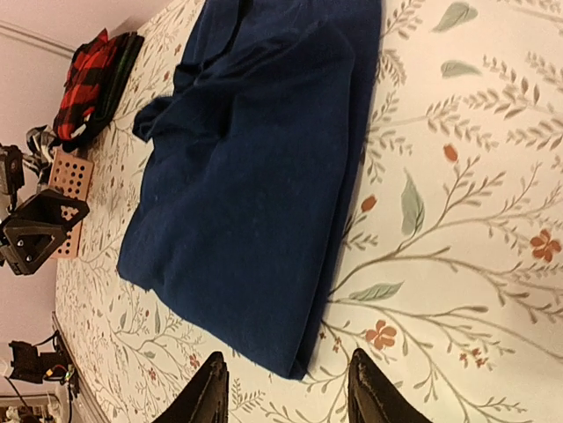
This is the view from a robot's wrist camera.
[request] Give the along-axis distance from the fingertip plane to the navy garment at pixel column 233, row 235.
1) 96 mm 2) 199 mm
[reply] 1
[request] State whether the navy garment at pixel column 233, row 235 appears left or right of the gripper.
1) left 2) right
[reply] 1
